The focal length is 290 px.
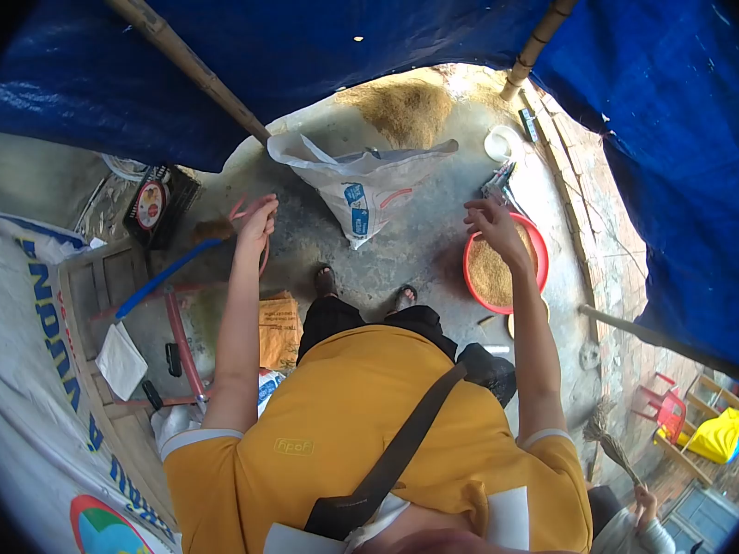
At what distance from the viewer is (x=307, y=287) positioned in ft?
4.288

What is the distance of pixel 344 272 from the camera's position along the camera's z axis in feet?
4.224

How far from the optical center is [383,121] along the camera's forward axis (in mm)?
1235

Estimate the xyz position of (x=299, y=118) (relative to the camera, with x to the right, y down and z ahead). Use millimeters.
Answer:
(-356, -797, 1238)

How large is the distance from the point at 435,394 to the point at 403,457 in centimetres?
9.2

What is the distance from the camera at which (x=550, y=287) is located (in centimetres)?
131.6

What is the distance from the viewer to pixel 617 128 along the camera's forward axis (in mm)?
611

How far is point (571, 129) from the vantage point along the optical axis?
1230mm

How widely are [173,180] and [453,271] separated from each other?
147.5 centimetres

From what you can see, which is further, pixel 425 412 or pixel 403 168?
pixel 403 168

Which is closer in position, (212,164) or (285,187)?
(212,164)

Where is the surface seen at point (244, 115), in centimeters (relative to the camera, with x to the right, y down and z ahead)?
(-51.0, -65.0, 93.2)

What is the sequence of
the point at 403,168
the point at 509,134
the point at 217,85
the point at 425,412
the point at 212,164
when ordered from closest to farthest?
the point at 425,412 → the point at 403,168 → the point at 217,85 → the point at 212,164 → the point at 509,134

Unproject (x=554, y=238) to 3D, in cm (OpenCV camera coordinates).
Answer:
(101.1, -21.3, 130.4)

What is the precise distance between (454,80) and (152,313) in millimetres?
1748

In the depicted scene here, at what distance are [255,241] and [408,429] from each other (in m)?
0.375

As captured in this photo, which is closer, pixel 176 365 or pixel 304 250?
pixel 176 365

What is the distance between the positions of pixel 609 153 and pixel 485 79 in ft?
2.908

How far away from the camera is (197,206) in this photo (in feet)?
4.198

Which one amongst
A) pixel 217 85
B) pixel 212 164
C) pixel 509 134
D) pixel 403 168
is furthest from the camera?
pixel 509 134

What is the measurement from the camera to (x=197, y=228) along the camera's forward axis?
4.244 feet

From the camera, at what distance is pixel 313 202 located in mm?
1305

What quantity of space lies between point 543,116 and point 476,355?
147.7cm
